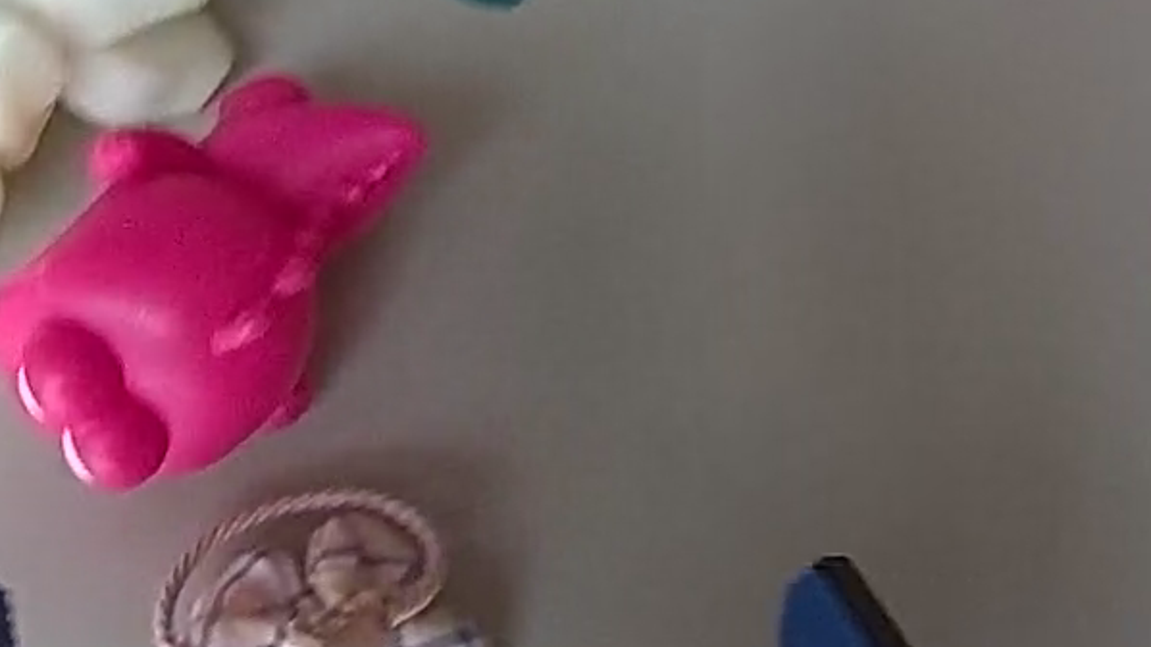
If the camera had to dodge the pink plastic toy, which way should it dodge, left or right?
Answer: right
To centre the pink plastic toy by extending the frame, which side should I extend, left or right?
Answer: left
